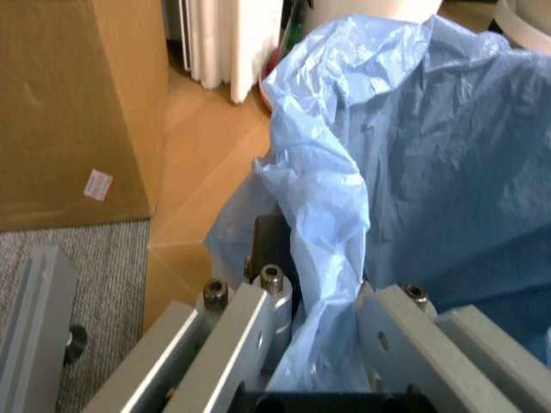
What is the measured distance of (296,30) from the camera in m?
0.576

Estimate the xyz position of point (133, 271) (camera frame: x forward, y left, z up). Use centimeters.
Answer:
(43.8, 22.2, -7.5)

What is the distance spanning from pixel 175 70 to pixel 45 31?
42.9 centimetres

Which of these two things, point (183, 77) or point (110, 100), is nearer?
point (110, 100)

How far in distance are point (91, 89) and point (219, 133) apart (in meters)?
0.306

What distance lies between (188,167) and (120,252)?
174mm

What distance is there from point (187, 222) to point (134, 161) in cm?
12.9

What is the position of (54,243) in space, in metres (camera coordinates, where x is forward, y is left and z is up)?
(0.438, 0.348, -0.042)

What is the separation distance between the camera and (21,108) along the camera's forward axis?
31.6 cm

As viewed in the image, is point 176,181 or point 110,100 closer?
point 110,100

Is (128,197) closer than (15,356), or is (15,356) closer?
(15,356)

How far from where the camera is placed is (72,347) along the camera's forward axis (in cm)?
36.3

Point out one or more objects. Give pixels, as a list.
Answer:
- bag (430, 155)

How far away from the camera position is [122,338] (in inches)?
15.42

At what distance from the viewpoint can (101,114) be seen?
0.342 m

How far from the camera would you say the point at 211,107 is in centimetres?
64.6

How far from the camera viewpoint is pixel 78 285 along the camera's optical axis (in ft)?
1.364

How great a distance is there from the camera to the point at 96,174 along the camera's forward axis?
0.396 m
